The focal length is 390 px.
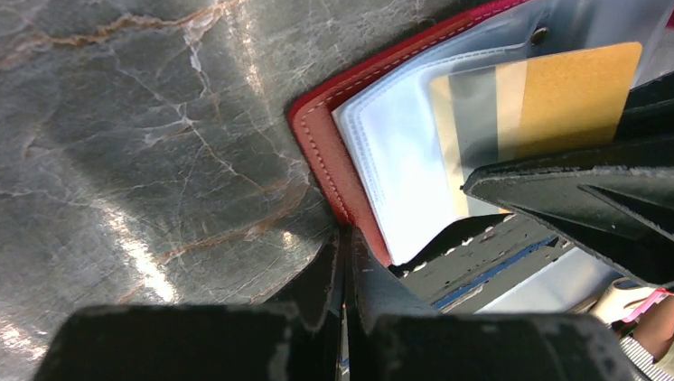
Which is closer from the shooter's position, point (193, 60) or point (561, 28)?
point (193, 60)

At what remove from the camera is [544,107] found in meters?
0.121

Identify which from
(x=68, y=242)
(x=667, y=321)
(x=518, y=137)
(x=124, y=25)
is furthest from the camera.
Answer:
(x=667, y=321)

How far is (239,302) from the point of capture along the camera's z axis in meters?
0.147

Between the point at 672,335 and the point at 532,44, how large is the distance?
1.563 m

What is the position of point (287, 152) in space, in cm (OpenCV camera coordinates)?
(-1.4, -1.1, 11.3)

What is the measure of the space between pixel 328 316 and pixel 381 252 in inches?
3.66

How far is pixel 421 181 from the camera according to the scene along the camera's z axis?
14.3cm

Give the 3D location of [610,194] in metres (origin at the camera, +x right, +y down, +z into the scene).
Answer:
(0.088, 0.001, 0.121)

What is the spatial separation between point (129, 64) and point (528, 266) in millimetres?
310

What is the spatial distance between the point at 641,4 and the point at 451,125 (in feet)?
0.306

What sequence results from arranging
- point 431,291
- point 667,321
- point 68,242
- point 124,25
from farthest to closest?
point 667,321 → point 431,291 → point 68,242 → point 124,25

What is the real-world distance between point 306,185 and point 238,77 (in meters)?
0.044

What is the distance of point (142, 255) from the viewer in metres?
0.110

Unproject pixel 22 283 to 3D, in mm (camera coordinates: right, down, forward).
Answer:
(-76, 22, 97)

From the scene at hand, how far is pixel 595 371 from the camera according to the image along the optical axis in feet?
0.098

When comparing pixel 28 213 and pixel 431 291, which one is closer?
pixel 28 213

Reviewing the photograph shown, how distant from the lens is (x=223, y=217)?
0.116m

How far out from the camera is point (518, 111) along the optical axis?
0.405 ft

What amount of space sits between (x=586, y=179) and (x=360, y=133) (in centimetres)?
7.3

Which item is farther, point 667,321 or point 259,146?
point 667,321

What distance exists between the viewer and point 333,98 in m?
0.107

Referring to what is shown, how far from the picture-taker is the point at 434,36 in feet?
0.358
